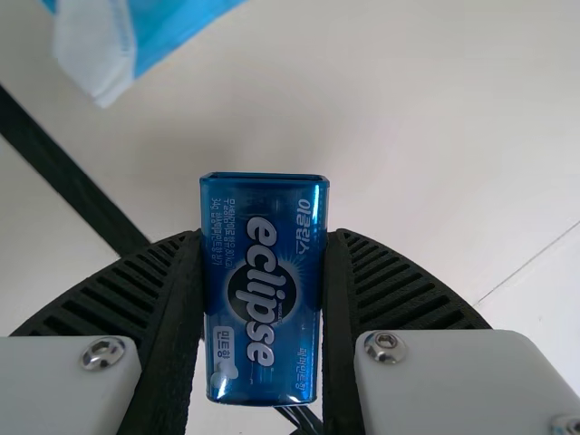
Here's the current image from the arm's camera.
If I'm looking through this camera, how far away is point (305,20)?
It's about 17 cm away.
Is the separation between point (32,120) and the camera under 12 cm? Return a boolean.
false
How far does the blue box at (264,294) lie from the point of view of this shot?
It's roughly 11 cm from the lens.
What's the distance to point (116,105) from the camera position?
It's about 18 cm away.
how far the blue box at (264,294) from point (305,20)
That's roughly 14 cm.
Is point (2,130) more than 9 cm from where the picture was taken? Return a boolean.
true
